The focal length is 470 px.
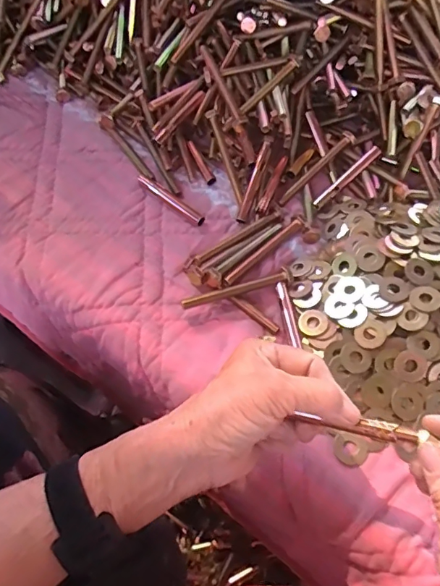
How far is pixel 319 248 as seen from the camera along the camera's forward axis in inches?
17.76

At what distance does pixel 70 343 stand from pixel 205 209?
7.39 inches

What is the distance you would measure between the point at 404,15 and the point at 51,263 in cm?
43.8

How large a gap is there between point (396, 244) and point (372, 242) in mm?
21

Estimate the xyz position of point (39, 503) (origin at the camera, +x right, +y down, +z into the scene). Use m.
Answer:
(-0.101, 0.118, 0.263)

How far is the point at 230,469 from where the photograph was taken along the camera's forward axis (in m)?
0.281

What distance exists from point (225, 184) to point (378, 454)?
302 mm

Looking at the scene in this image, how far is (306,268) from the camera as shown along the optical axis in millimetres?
433

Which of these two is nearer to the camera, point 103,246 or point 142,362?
point 142,362

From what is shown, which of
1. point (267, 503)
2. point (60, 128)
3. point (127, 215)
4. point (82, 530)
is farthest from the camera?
point (60, 128)

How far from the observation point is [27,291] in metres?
0.436

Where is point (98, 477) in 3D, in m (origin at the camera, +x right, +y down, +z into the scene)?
(-0.069, 0.105, 0.267)

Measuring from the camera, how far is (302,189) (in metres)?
0.490

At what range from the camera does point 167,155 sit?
1.620ft

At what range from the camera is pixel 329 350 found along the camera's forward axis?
0.384m

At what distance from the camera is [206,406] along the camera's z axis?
10.72 inches

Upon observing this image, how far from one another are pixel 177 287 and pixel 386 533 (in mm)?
249

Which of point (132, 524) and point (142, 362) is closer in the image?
point (132, 524)

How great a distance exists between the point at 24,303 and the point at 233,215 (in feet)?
0.729

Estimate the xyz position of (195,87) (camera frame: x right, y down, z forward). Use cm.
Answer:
(-2.7, -22.5, 51.4)

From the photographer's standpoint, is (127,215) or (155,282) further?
(127,215)

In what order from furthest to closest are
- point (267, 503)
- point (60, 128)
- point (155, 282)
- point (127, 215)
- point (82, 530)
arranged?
point (60, 128)
point (127, 215)
point (155, 282)
point (267, 503)
point (82, 530)

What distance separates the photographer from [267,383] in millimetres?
264
